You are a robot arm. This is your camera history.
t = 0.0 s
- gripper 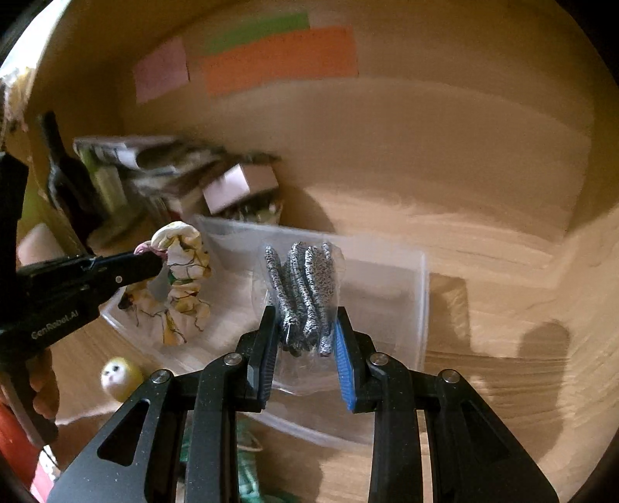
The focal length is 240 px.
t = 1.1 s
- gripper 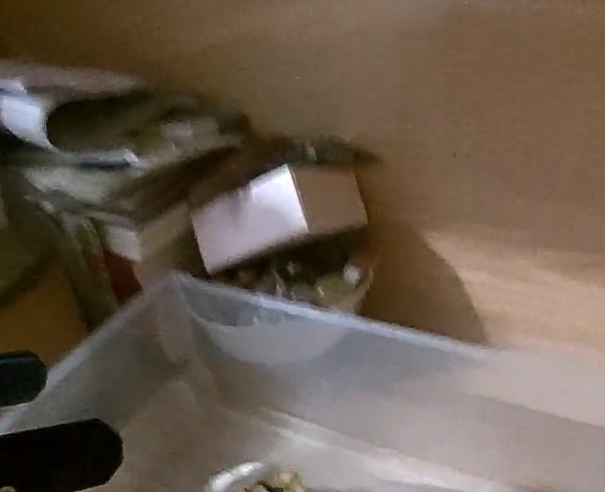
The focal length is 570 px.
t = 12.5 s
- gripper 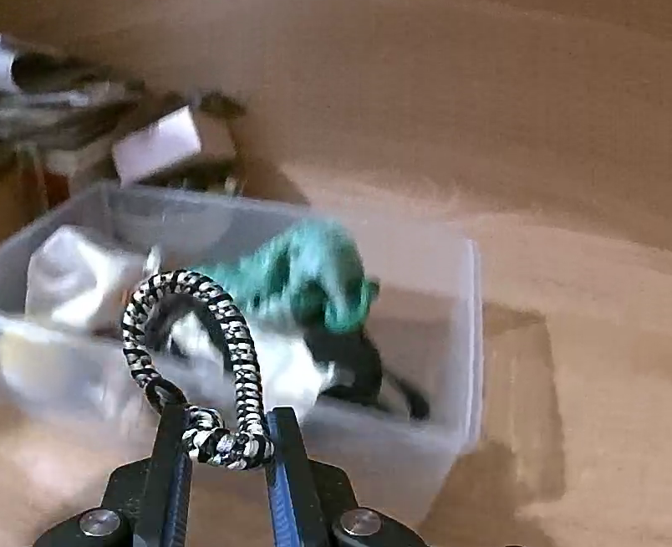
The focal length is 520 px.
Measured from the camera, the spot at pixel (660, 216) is 35.9 centimetres away.
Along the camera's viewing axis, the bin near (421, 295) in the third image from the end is 15.4 centimetres out.
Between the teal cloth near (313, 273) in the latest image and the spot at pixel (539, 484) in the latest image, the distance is 15.8 centimetres.
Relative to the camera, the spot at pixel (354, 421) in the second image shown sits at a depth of 26.9 centimetres.
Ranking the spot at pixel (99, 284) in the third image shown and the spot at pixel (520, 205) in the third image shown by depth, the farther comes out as the spot at pixel (520, 205) in the third image shown.
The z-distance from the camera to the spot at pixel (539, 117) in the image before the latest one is 26.4 centimetres.
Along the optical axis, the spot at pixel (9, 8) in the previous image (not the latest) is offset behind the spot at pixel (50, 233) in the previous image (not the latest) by 15.0 centimetres.
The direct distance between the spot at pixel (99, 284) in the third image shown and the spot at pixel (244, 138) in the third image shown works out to 20.2 centimetres.
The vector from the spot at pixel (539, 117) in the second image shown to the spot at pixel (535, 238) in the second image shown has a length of 6.9 centimetres.
